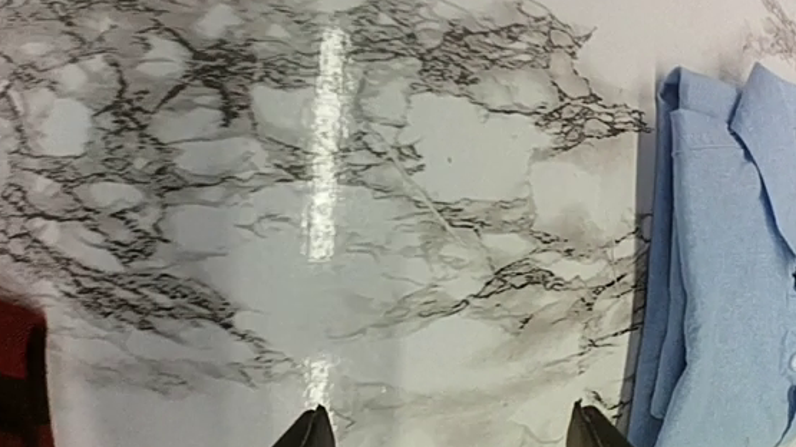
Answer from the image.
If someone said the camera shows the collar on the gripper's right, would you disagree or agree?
Agree.

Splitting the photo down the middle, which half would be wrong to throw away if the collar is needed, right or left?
Right.

